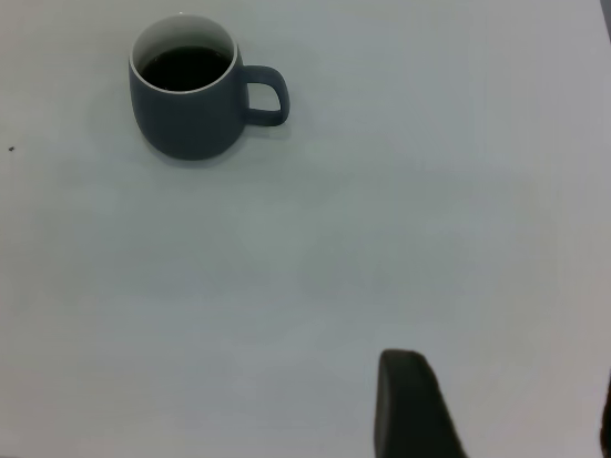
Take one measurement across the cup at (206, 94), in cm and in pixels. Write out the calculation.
Physical span ~ 11.4 cm
Opposite edges: (169, 17), (231, 145)
Span in pixels = sqrt((231 - 169)**2 + (145 - 17)**2) = 142 px
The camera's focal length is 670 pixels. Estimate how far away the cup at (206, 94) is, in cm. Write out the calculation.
Distance = focal length * physical span / span in pixels = 670 * 11.4 / 142 = 53.8 cm
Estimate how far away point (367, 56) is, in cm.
63.9
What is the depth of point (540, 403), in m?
0.478
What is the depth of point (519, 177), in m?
0.573
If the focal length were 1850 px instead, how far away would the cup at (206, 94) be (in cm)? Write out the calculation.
Distance = focal length * physical span / span in pixels = 1850 * 11.4 / 142 = 148.5 cm
